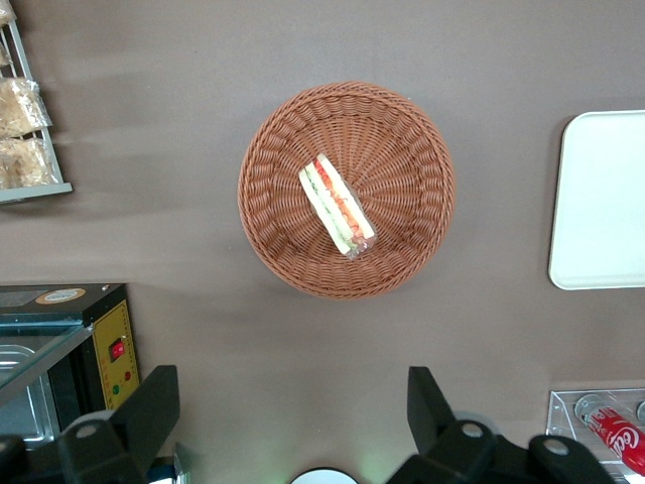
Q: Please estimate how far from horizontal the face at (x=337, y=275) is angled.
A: Roughly 48 degrees.
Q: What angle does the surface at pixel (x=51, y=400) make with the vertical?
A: Roughly 83 degrees.
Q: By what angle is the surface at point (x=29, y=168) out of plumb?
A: Roughly 80 degrees.
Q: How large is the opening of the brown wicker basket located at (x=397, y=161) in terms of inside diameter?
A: Roughly 11 in.
